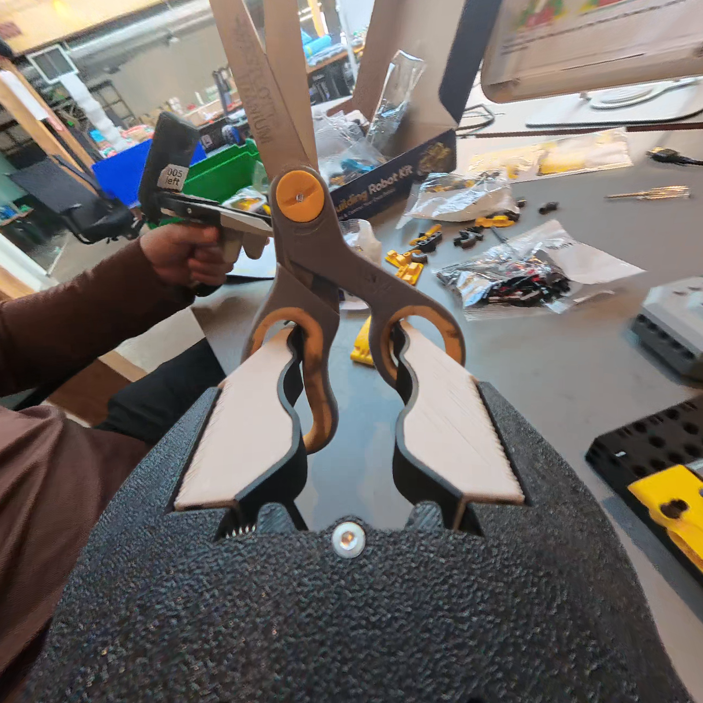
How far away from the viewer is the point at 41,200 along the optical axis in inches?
95.50

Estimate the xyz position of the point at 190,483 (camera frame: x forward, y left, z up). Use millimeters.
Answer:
(64, 35, -29)

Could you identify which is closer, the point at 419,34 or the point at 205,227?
the point at 205,227

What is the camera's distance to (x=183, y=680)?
0.04m

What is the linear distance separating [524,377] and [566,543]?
0.17 meters

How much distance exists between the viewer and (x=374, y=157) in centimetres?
54.6

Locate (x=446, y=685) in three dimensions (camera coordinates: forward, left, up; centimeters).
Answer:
(3.7, -1.2, -4.2)

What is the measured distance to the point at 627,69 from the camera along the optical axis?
33.7 centimetres

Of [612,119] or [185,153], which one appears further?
[612,119]

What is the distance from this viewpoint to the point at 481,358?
0.22 meters

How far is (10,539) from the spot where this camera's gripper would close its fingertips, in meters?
0.30

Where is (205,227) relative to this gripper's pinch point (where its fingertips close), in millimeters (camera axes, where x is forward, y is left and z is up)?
(194, 171, 132)

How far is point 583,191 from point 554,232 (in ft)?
0.33

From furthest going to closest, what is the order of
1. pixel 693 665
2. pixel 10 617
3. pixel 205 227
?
1. pixel 205 227
2. pixel 10 617
3. pixel 693 665

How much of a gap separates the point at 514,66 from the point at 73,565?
766 mm

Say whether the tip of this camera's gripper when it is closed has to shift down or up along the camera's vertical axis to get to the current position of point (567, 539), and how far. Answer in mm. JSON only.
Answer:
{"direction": "down", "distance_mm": 50}

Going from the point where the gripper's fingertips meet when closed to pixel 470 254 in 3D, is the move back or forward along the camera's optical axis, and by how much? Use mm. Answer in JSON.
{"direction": "forward", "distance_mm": 164}

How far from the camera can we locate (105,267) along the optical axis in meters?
0.38

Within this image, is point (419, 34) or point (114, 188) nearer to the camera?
point (419, 34)

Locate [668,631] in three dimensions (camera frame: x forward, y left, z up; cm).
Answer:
(11.4, -12.3, -10.9)

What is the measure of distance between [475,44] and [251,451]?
1.811ft

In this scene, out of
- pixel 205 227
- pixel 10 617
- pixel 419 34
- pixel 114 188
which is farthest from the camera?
pixel 114 188

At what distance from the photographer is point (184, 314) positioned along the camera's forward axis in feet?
6.78

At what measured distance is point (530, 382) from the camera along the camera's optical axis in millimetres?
200

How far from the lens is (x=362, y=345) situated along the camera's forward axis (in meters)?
0.26

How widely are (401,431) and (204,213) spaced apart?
1.165ft

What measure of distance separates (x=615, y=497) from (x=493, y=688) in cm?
15.9
